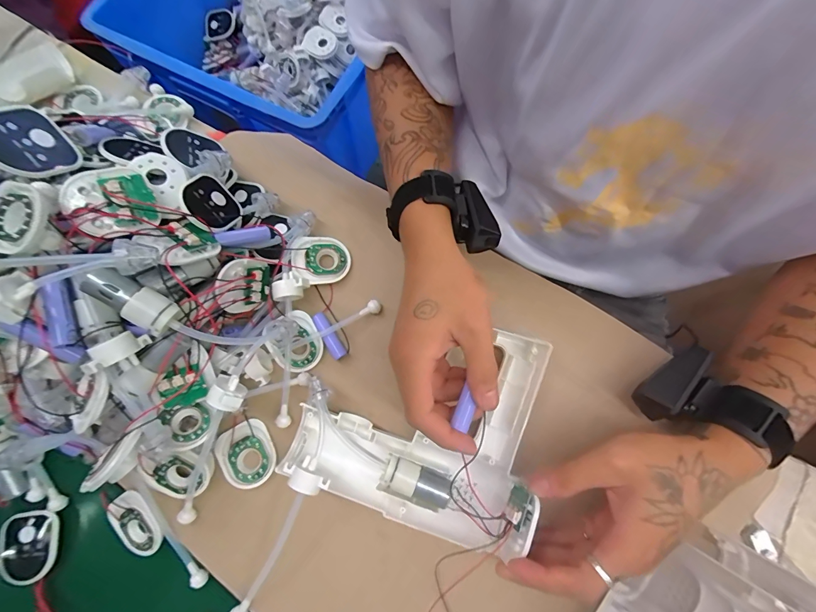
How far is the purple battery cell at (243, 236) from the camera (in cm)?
34.0
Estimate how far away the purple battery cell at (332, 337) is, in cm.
36.7
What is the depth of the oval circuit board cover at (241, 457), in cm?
34.6
